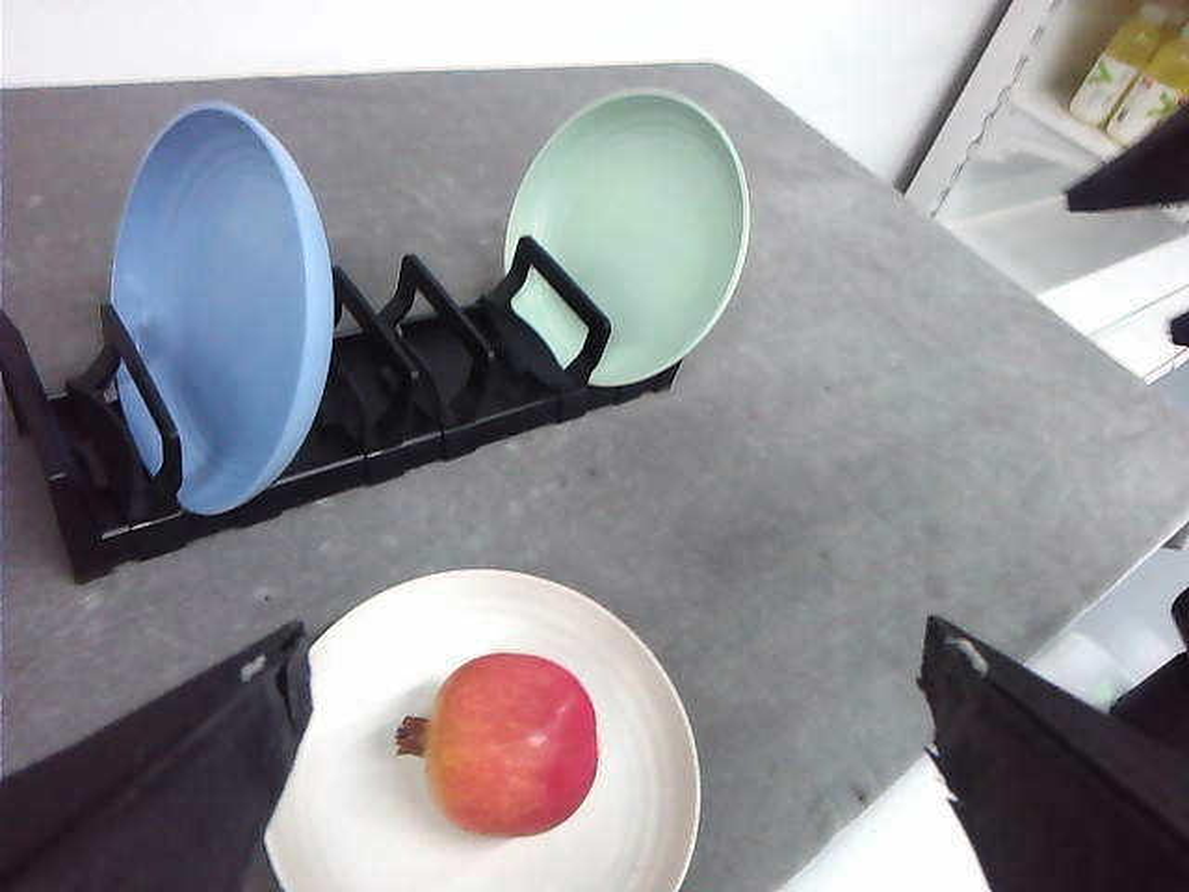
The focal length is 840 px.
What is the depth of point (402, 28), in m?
0.865
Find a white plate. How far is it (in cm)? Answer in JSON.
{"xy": [370, 783], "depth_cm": 39.2}
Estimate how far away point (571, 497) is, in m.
0.552
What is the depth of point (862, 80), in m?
1.448
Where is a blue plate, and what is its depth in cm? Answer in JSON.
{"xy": [222, 298], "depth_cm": 46.4}
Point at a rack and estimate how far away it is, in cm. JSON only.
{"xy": [370, 402], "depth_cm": 52.8}
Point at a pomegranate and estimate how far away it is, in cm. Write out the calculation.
Location: (513, 744)
Endpoints: (459, 667), (561, 823)
Span in the image = √((561 - 459)² + (823 - 667)²) = 186 px
Physical span ≈ 8.2 cm
Depth = focal length × physical span / span in the image = 840 × 8.2 / 186 = 37.0 cm
